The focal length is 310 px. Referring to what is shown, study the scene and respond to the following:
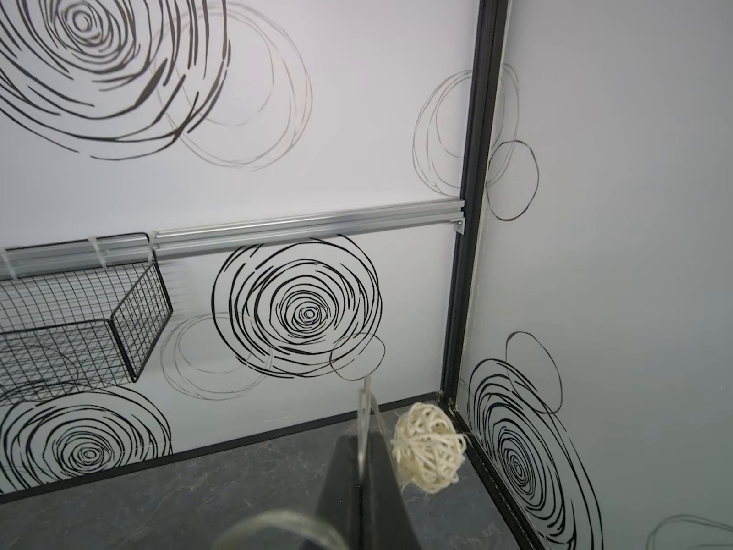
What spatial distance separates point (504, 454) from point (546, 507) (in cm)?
10.0

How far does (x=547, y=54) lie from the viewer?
1.299ft

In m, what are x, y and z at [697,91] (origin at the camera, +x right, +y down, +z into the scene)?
(0.273, -0.142, 0.261)

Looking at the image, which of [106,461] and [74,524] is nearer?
[74,524]

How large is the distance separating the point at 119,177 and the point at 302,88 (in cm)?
29.0

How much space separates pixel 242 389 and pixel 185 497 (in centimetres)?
18.7

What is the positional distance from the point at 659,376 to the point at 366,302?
16.78 inches

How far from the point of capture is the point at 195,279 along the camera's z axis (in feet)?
1.713

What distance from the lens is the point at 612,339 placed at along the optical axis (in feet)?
1.175

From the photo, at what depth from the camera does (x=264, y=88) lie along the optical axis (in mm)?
434

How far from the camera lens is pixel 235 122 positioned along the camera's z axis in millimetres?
441

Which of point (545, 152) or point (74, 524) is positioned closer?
point (545, 152)

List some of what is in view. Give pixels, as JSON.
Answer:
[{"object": "cream ball", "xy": [427, 453]}]

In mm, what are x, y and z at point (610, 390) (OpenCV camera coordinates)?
(286, 126, 369)

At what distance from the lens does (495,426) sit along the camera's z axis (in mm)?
610

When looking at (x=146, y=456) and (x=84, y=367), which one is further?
(x=146, y=456)

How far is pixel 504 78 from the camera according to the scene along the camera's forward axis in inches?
18.70

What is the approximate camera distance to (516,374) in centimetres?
53.1
